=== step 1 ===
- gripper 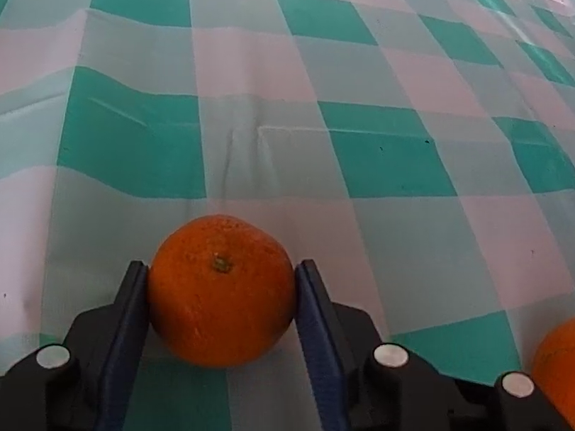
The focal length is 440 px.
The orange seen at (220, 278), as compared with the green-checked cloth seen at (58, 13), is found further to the right in the image.
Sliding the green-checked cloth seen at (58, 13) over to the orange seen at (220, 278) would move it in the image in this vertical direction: down.
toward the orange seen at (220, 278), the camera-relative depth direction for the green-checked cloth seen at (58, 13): closer
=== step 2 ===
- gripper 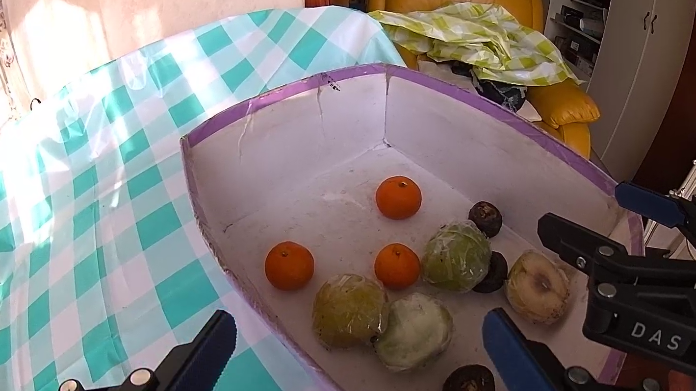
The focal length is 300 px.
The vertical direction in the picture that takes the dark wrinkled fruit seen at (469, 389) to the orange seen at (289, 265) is up.
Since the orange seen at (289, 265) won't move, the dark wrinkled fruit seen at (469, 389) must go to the left in the image to meet it.
